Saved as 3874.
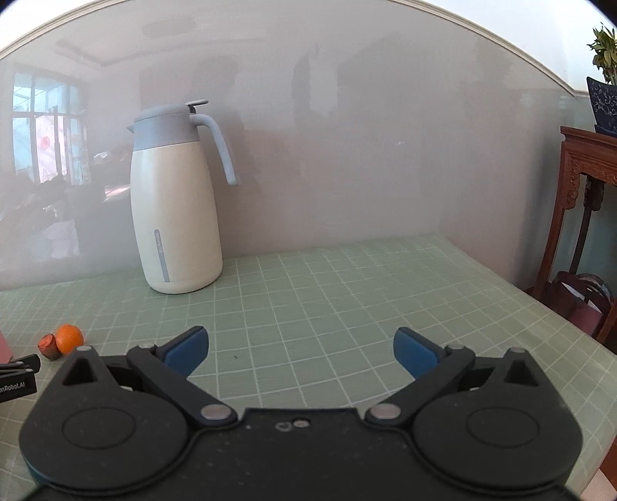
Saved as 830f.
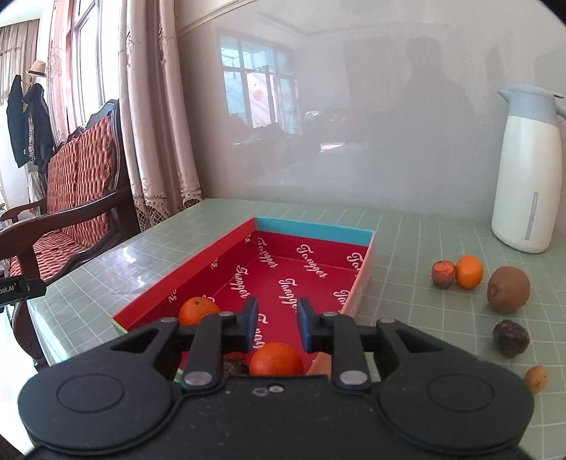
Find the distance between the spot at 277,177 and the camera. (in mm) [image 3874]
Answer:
487 mm.
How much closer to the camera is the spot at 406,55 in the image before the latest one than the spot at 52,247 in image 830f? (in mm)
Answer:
508 mm.
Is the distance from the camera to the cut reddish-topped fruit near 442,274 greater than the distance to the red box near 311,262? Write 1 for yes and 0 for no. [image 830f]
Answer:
0
